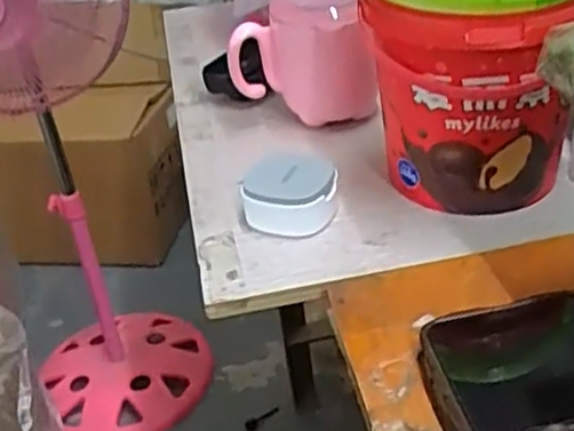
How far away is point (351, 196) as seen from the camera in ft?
1.632

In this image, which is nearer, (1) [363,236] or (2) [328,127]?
(1) [363,236]

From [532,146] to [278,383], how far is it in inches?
36.84

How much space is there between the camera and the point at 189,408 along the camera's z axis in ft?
4.300

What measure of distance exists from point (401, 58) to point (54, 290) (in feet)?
4.434

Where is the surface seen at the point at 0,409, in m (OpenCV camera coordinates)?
(-0.264, 0.179, 0.748)

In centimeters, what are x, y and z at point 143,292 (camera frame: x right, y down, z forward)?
(-30.3, 16.1, 168.7)

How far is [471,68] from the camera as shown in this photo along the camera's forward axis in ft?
1.326

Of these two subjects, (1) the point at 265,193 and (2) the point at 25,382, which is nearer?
(1) the point at 265,193

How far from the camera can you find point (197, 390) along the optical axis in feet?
4.367

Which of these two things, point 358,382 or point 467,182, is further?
point 467,182

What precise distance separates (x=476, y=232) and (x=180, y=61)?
35.7 cm

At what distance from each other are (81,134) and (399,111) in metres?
1.130

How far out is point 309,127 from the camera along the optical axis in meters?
0.574

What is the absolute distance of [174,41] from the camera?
0.748m

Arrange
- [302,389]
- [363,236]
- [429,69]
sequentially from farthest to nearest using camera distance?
[302,389], [363,236], [429,69]

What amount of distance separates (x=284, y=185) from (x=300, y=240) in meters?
0.034

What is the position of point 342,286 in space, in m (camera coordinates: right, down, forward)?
(0.030, 0.038, 0.424)

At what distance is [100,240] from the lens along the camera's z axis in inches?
63.72

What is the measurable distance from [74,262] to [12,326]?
34.98 inches

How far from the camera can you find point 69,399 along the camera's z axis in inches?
52.20

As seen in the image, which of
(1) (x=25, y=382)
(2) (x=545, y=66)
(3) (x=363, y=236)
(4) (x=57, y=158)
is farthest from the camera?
(4) (x=57, y=158)

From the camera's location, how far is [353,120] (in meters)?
0.575
